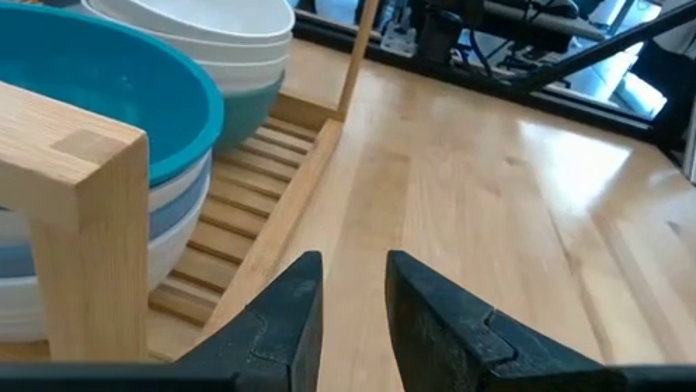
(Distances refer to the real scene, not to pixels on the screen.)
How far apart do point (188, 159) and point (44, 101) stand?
10.2 cm

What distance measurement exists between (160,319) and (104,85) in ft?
0.419

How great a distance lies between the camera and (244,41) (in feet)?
0.942

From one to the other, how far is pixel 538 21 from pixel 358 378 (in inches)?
40.20

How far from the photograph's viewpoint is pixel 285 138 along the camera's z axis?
42.5 cm

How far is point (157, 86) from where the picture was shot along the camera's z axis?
231mm

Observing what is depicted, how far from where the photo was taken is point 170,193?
17.5 cm

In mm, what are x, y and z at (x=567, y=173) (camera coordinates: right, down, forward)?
(249, -25, 535)

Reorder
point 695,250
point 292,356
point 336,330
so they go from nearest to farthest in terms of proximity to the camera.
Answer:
1. point 292,356
2. point 336,330
3. point 695,250

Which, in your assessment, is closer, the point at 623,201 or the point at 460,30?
the point at 623,201

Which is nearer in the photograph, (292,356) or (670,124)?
(292,356)

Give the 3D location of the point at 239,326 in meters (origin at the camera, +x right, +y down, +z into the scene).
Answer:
(-0.017, 0.020, 0.069)

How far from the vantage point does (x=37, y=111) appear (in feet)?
0.220

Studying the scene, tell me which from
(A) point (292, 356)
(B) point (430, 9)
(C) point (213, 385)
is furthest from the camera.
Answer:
(B) point (430, 9)

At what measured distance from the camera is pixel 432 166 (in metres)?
0.469

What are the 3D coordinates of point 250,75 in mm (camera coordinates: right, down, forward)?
(-67, -82, 305)

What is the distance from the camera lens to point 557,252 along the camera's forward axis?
394mm

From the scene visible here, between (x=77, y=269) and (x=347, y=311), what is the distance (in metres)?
0.220

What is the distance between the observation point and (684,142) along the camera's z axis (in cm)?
69.0

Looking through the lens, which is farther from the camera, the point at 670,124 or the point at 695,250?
the point at 670,124

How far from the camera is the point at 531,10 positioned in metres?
1.058

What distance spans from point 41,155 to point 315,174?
1.037 ft

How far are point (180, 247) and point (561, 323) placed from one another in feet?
0.847
